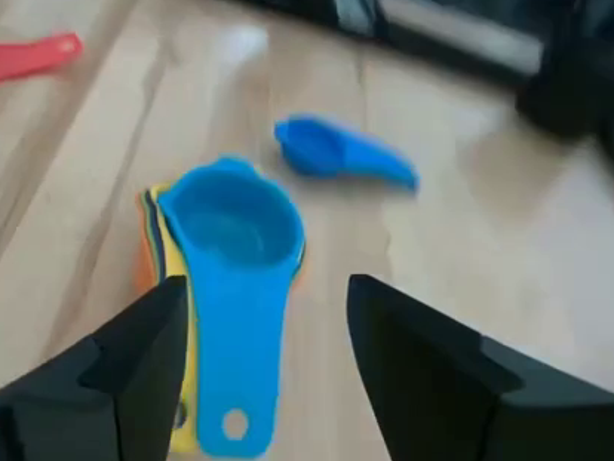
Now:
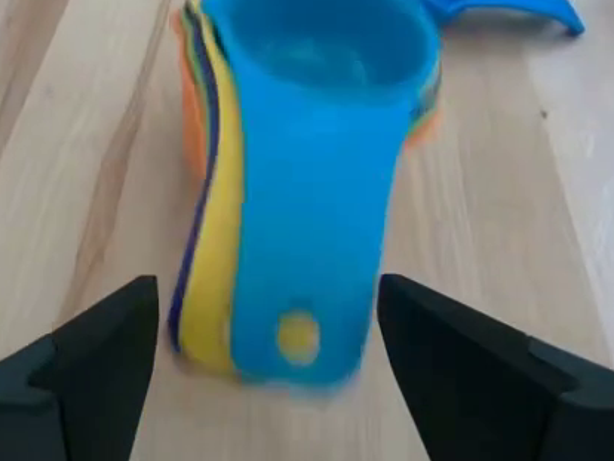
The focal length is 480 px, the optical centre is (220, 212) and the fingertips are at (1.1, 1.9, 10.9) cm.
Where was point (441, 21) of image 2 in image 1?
[322, 176]
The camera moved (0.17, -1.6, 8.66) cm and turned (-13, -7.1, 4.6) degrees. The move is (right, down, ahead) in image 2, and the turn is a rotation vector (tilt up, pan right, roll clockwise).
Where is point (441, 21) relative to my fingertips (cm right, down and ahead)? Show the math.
Match in image 1: (322, 176)
Lens distortion: small
With the camera's turn undone = (322, 176) rotated by (13, 7.1, -4.6) degrees = (385, 48)
Disparity in x = 385 - 441 = -56 px
Pixels from centre = 385 - 220 = 165 px
Depth = (focal length × move right - pixels from centre × move ahead) / disparity = (480 × 0.17 - 165 × 8.66) / (-56) = (81.6 - 1428.9) / (-56) = -1347.3 / (-56) = 24.1 cm
Right of the camera ≈ 11.2 cm
Down from the camera ≈ -9.7 cm
From the fingertips = (right, down, depth) - fingertips = (11.2, -9.7, 24.1) - (1.1, 1.9, 10.9) = (10.1, -11.6, 13.2) cm
Would the fingertips close on that exact spot? no
